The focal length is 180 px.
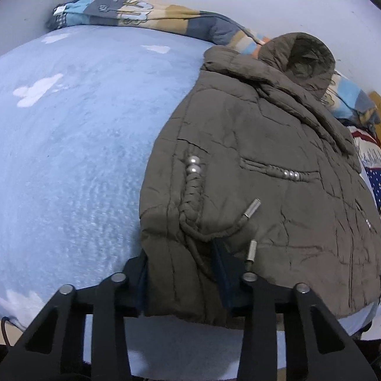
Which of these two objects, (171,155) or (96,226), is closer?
(96,226)

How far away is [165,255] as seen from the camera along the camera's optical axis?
4.04 inches

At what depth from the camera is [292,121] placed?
0.25 metres

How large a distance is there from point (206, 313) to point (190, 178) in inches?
3.73

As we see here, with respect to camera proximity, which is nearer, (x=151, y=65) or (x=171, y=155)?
(x=171, y=155)

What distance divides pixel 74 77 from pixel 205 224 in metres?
0.29

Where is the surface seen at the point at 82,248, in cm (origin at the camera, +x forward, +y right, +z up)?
(10.6, -7.6, -4.0)

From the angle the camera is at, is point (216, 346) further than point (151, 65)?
No

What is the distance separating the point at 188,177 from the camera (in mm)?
135

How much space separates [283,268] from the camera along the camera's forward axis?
12.5 centimetres

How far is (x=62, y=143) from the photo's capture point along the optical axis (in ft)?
0.46

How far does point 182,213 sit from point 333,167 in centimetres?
29.1

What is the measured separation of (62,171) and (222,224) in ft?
0.46

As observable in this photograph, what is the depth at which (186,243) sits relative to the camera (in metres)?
0.11

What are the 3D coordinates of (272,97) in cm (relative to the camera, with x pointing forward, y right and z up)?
(24.9, 13.6, 15.5)

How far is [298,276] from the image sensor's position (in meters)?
0.12

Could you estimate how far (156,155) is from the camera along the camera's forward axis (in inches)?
5.43
